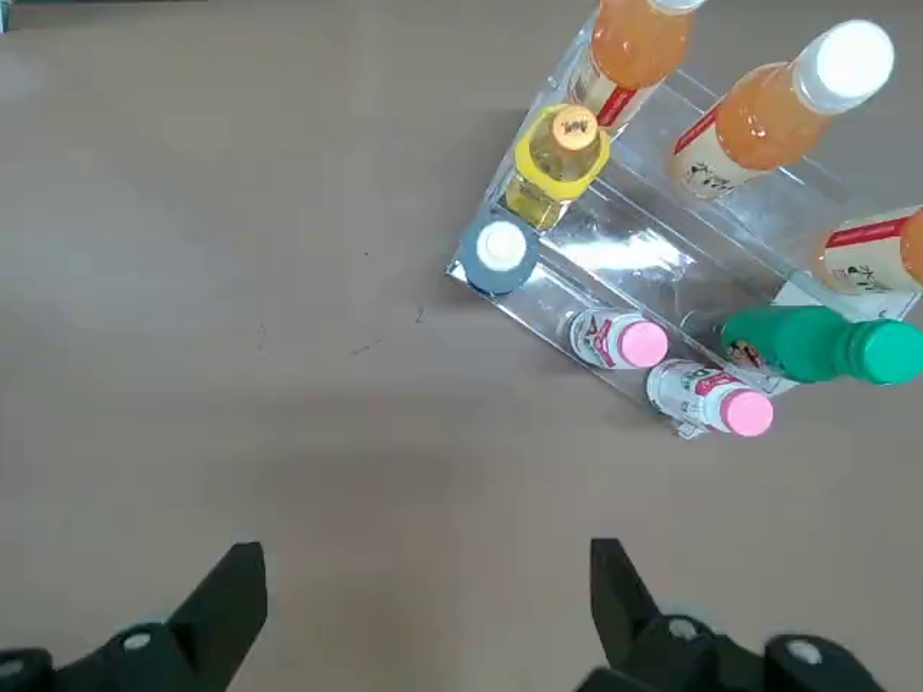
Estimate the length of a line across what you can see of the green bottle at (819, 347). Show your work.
Physical span ≈ 6.0 cm
Endpoints: (818, 381), (821, 306)
Apparent span = √((821 - 818)² + (381 - 306)²) = 75 px
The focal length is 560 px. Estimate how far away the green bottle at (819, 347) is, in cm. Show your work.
Distance from the camera = focal length · physical span / apparent span = 560 · 6.0 / 75 = 44.8 cm
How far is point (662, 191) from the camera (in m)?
0.473
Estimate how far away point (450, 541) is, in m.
0.690
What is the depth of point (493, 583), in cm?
69.2
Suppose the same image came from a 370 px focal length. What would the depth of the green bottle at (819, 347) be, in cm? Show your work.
Distance from the camera = focal length · physical span / apparent span = 370 · 6.0 / 75 = 29.6 cm
